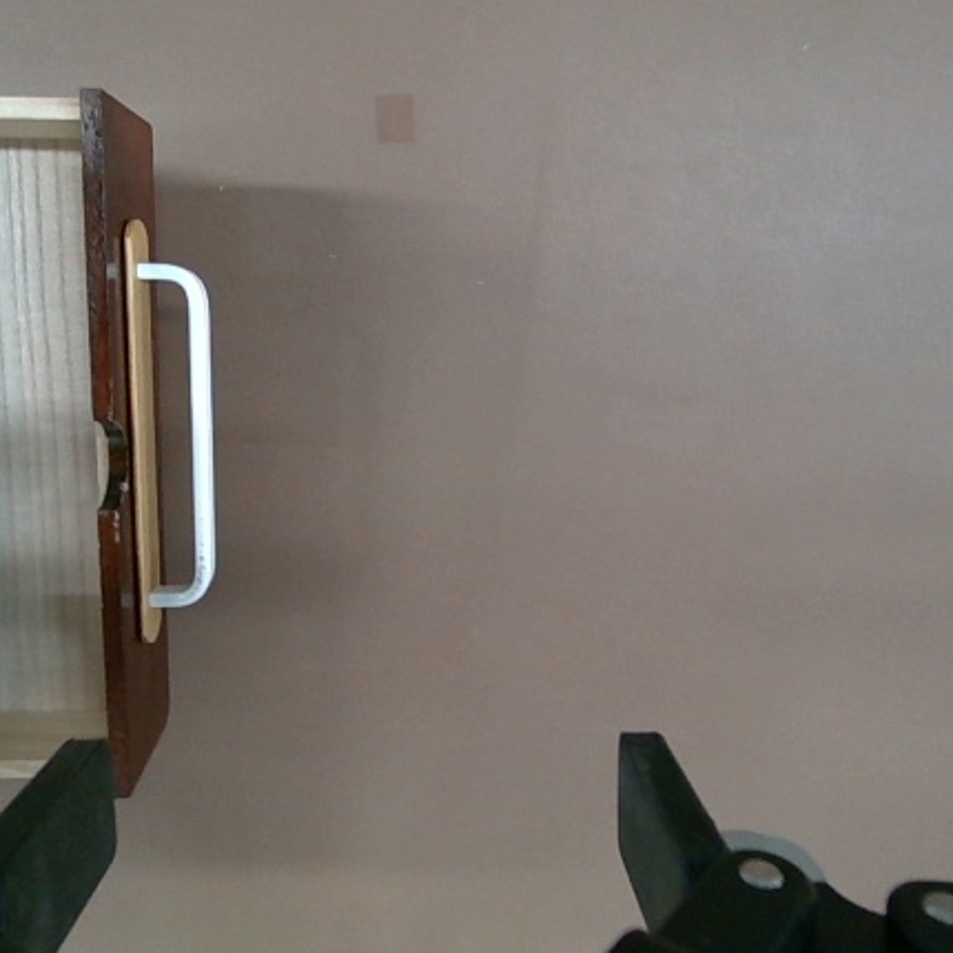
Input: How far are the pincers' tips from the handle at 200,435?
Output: 28 centimeters.
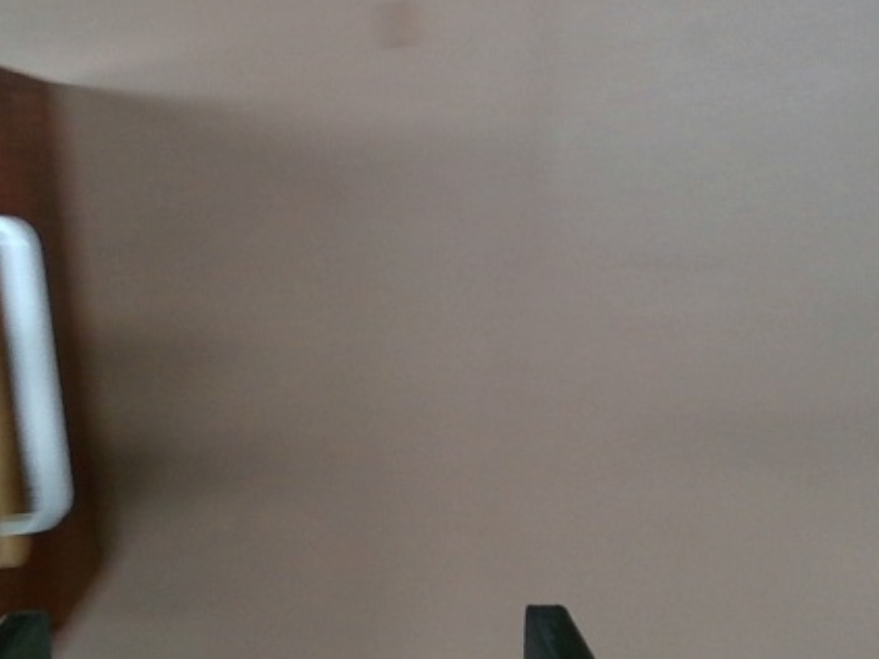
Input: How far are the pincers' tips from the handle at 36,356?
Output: 35 centimeters.
